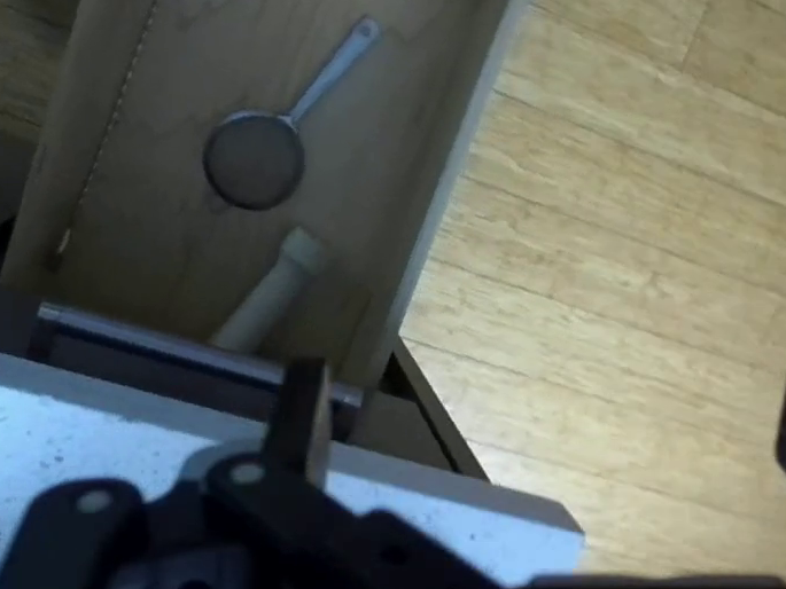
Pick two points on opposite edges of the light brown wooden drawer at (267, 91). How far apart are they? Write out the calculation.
Actual size ≈ 28.1 cm
Endpoints: (72, 33), (465, 151)
Apparent size = sqrt((465 - 72)^2 + (151 - 33)^2) = 410 px
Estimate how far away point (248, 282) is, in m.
0.688
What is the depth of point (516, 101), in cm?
148.8
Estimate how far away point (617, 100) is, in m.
1.525
